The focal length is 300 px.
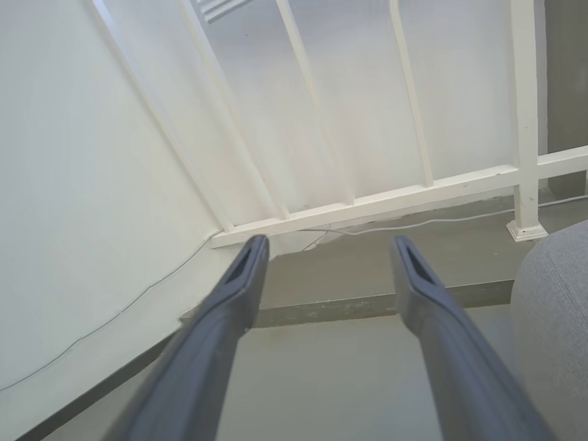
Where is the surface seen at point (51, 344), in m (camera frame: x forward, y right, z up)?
(0.797, -0.625, -0.320)

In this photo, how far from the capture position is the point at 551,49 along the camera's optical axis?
2.049 ft

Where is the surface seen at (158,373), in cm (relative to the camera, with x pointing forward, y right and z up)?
(6.3, -2.7, -3.1)

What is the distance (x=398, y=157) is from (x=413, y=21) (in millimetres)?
347

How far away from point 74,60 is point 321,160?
65.7 centimetres

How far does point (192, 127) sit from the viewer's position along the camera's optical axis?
0.82m

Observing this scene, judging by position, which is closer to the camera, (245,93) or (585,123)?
(585,123)

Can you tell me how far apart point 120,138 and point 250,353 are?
63.4 cm

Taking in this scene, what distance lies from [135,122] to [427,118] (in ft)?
2.47

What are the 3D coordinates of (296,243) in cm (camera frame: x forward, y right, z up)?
(102.4, 1.1, -8.0)

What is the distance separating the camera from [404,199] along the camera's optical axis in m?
0.68

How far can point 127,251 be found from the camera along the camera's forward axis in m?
0.82

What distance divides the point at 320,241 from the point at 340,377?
450 millimetres

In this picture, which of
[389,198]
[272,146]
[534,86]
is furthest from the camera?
[272,146]

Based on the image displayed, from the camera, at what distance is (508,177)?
58.9 centimetres

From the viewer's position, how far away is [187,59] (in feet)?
2.56

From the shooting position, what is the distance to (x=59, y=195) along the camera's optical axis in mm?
729

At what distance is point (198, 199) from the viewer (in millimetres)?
879

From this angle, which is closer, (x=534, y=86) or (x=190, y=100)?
(x=534, y=86)

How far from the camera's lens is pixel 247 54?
83.1 centimetres

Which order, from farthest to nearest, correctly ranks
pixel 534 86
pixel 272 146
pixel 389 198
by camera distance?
pixel 272 146 → pixel 389 198 → pixel 534 86

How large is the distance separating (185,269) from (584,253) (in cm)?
88.8
